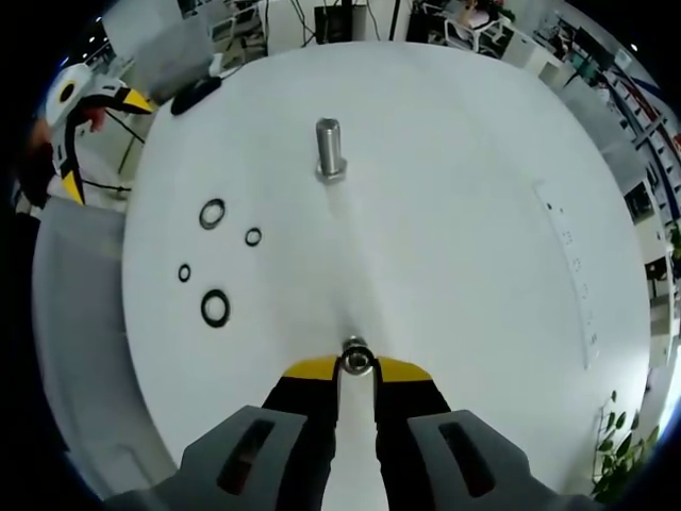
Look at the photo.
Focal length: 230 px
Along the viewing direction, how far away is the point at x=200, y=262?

187 mm.

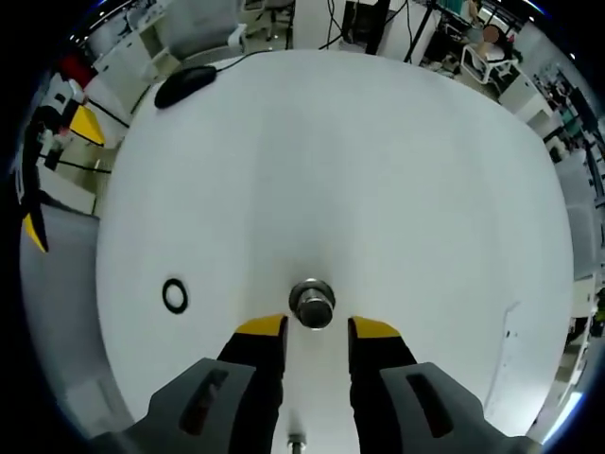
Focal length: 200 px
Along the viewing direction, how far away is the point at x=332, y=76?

217 mm.

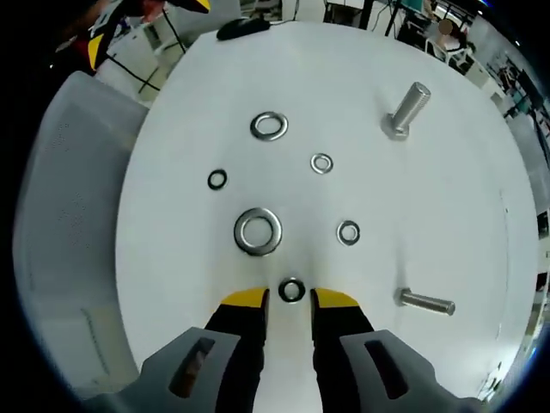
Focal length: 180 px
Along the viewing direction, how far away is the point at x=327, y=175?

142 mm.

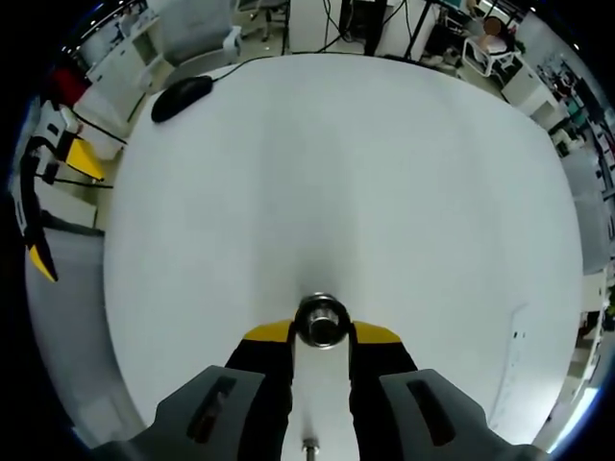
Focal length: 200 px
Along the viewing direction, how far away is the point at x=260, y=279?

171 mm.

